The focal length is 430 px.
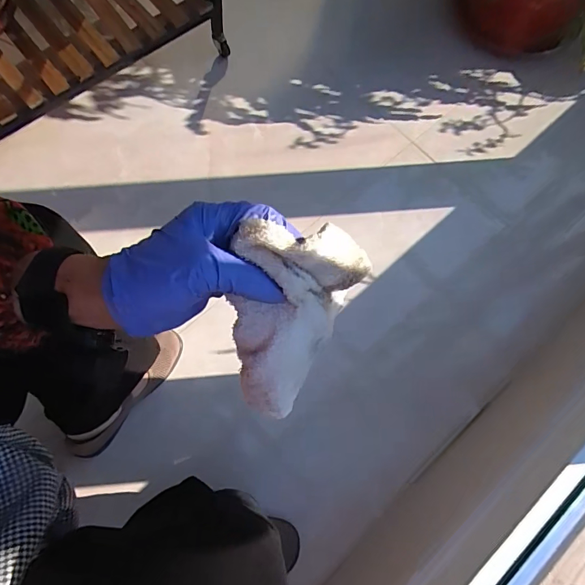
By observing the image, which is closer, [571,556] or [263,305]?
[263,305]

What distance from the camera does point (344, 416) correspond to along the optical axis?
9.115 ft

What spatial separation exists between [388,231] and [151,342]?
1.773 ft

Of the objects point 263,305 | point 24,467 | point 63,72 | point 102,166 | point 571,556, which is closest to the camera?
point 263,305

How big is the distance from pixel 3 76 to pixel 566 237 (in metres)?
1.865

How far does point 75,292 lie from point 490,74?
116.0cm

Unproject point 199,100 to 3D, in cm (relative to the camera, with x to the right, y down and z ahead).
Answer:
(-21.6, -44.2, 95.5)

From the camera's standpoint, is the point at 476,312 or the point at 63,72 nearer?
the point at 63,72

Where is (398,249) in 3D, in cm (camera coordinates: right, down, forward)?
(21.1, -8.9, 90.6)

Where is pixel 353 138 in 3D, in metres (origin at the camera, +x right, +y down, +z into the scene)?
(0.133, -0.351, 0.988)

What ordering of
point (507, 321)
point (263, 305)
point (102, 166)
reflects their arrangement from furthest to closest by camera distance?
point (507, 321) → point (102, 166) → point (263, 305)

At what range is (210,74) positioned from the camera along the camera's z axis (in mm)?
993

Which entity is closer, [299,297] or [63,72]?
[299,297]

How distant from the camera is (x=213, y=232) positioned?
26.4cm

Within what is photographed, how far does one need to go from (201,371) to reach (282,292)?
22.34 inches

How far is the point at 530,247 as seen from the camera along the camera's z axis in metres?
2.019

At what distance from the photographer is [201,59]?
1.014 metres

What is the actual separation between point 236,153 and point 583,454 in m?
0.781

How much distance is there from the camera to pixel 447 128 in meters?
1.028

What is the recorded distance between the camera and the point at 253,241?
0.837ft

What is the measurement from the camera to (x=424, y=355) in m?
2.664

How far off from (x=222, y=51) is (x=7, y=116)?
51.2 cm

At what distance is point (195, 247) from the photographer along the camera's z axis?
0.825 ft
